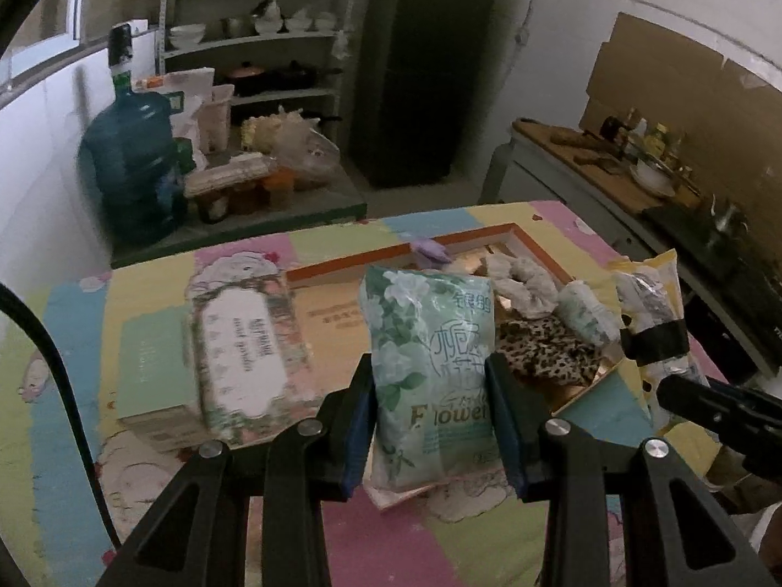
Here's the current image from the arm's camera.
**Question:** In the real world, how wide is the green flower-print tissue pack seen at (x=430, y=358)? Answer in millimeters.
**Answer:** 36 mm

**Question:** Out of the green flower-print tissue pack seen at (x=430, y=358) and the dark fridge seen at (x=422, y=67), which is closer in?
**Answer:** the green flower-print tissue pack

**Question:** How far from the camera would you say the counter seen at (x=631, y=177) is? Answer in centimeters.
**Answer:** 102 cm

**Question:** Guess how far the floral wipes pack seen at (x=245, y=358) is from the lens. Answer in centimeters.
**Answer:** 20 cm

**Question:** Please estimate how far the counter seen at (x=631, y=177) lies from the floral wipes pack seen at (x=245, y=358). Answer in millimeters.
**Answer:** 1227 mm

